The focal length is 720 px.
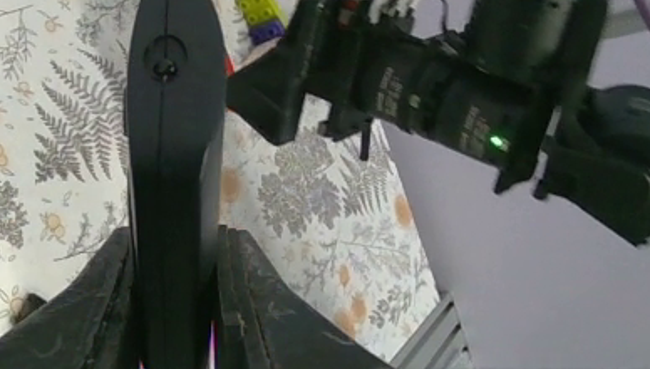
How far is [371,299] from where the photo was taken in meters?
0.783

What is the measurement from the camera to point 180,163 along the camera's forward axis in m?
0.092

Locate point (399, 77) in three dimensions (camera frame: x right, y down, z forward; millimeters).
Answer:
(44, -67, 461)

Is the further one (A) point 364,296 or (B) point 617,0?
(A) point 364,296

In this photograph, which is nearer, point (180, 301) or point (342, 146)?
point (180, 301)

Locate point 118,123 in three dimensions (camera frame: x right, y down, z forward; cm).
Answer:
(-15.3, -4.5, 51.6)

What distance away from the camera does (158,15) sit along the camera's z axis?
3.86 inches

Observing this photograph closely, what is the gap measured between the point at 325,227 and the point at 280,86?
0.288 metres

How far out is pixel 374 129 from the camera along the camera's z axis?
2.881ft

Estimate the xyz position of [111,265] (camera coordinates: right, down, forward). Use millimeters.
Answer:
(-34, 13, 111)

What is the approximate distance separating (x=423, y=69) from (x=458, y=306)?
55.6cm

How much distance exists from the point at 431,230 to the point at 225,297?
85.1 centimetres

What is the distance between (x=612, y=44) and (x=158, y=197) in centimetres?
78.0

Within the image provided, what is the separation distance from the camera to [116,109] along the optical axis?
516 mm

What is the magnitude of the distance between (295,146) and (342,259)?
0.126m

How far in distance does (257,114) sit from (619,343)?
0.581 m

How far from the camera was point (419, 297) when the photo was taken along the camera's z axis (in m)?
0.882

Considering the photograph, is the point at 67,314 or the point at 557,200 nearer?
the point at 67,314

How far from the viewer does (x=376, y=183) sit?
853 mm

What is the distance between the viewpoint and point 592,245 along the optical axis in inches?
33.93

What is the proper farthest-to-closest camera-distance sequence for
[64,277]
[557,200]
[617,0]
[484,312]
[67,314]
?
[484,312], [557,200], [617,0], [64,277], [67,314]

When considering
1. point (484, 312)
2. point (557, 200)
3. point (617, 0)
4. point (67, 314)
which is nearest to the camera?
point (67, 314)

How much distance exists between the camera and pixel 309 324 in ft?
0.305
